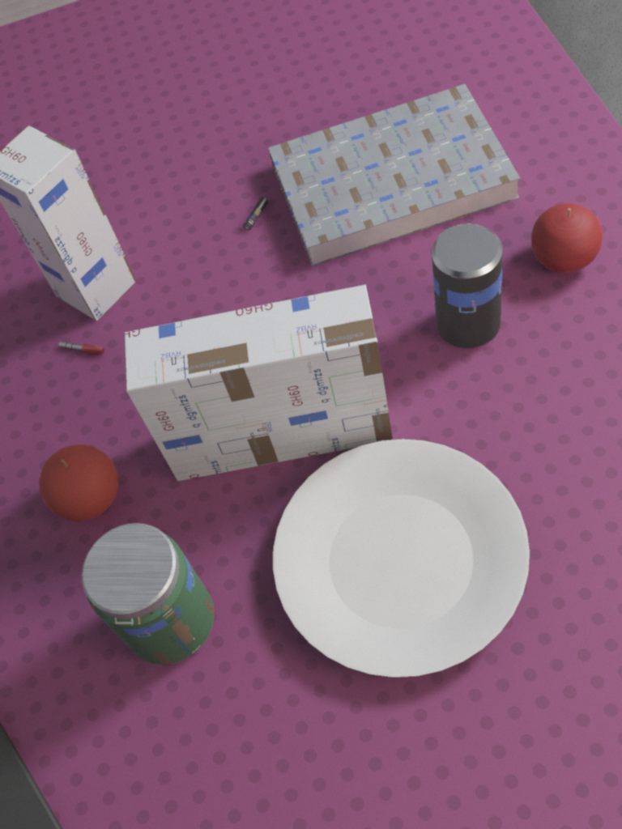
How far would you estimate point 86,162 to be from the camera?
1251mm

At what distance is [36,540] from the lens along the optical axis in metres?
0.979

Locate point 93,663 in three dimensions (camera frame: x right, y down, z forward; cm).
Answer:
(-19.8, 22.6, 90.4)

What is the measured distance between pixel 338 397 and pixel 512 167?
1.247 feet

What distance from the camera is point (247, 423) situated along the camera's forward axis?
0.917 metres

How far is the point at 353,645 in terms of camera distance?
0.860m

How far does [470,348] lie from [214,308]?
0.937 ft

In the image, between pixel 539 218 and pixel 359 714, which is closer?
pixel 359 714

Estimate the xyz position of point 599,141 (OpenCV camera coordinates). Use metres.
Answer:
(0.331, -0.313, 1.141)

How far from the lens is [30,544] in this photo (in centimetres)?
97.8

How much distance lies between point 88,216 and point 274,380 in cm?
30.8

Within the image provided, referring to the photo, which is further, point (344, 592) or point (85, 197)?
point (85, 197)

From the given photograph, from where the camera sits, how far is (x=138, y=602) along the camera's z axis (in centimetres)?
78.8

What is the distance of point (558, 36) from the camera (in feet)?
8.086

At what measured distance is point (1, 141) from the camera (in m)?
1.296

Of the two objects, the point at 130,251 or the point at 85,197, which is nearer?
the point at 85,197

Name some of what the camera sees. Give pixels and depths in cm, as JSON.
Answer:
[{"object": "box", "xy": [261, 383], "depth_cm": 86.5}, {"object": "plug", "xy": [83, 347], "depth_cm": 108.5}]

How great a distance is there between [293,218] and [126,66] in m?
0.381
